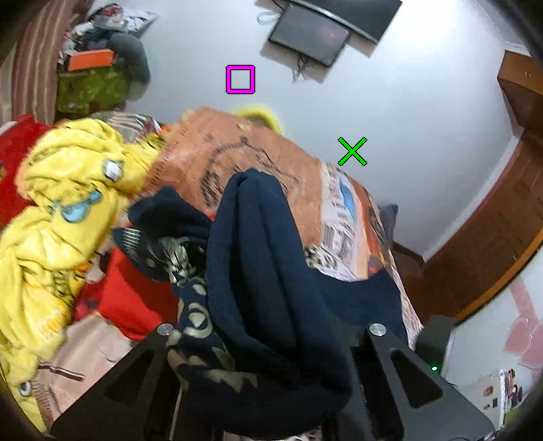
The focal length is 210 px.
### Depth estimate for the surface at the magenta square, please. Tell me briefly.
918 mm from the camera.

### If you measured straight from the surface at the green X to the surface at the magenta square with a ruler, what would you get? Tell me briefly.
Looks like 769 mm.

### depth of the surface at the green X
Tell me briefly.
It's 1138 mm away.

